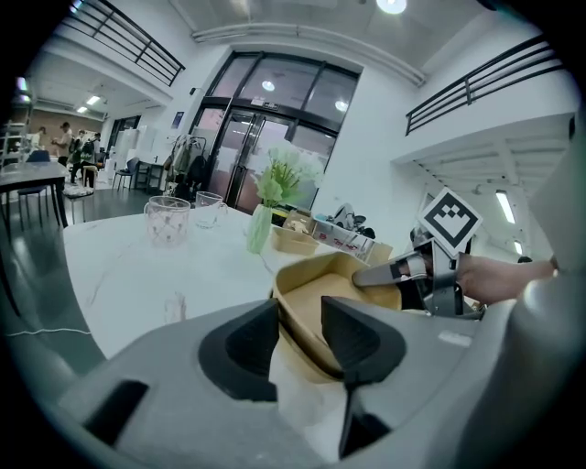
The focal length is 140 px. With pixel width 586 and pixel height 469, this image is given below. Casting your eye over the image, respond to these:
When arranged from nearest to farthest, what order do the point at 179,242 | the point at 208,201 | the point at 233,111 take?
the point at 179,242 → the point at 208,201 → the point at 233,111

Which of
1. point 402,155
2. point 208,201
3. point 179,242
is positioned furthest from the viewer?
point 402,155

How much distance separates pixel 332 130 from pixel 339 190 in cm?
136.0

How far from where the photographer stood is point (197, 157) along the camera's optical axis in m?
2.313

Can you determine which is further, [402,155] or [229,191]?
[229,191]

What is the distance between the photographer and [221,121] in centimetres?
252.3

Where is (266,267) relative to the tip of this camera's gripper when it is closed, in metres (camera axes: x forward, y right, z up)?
(0.210, -0.082, -0.031)

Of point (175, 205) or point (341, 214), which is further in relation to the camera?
point (341, 214)

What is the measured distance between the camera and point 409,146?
1.929 metres

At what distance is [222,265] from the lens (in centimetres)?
26.1

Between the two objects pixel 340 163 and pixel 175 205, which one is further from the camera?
pixel 340 163

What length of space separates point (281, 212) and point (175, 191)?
251.6cm

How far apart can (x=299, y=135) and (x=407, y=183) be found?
2.667m

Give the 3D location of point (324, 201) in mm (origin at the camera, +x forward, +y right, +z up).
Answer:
(2774, 548, 611)

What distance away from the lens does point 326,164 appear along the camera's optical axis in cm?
282.6

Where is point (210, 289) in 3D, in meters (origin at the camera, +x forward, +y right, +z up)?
(0.191, -0.141, -0.092)

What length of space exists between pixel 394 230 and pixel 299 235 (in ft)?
10.231

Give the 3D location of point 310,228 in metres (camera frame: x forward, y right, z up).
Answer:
(2.329, 0.220, 0.053)

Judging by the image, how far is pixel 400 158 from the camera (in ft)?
7.340

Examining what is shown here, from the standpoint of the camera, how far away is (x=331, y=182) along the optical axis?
268.9 cm

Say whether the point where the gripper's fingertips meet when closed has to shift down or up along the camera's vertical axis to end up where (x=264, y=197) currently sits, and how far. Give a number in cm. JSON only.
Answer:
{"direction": "up", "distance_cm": 13.4}

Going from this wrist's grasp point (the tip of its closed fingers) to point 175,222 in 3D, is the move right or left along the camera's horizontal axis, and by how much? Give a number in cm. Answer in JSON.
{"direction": "left", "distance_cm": 25.6}

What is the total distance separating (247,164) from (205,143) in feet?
3.496

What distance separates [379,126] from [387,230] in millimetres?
2334

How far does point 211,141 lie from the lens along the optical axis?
2685 mm

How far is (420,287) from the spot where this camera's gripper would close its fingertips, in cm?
15.8

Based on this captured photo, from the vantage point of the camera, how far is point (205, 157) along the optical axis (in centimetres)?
273.9
